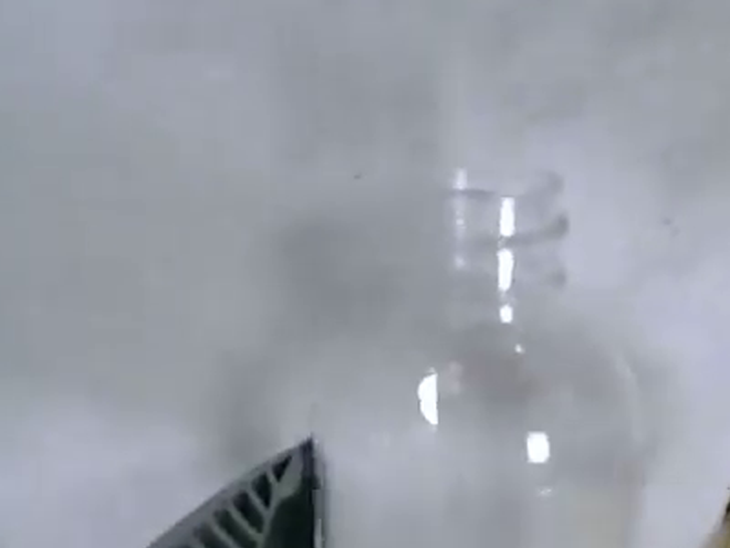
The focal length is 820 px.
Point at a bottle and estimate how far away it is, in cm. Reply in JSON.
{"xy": [482, 481], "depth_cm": 12.4}
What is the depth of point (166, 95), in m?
0.116
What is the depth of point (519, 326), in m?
0.124
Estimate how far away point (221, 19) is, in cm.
11.2
